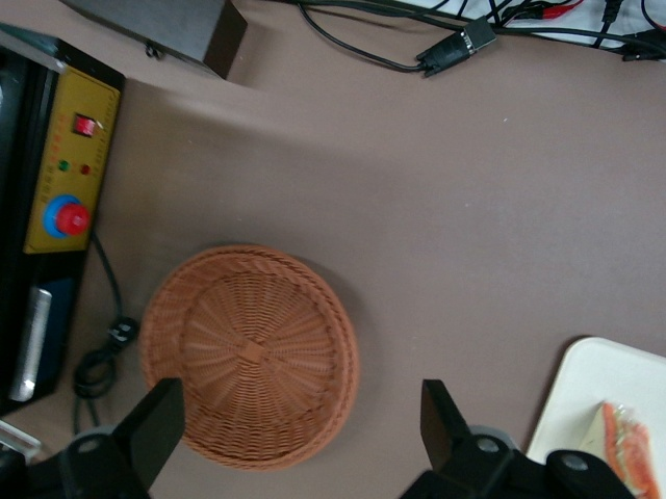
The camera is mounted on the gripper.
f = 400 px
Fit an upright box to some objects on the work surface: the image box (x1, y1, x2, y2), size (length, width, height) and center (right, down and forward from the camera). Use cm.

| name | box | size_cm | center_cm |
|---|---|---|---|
| black cable connector | [416, 18, 496, 77] | [8.9, 3.4, 1.9] | [14.9, -24.1, 49.0] |

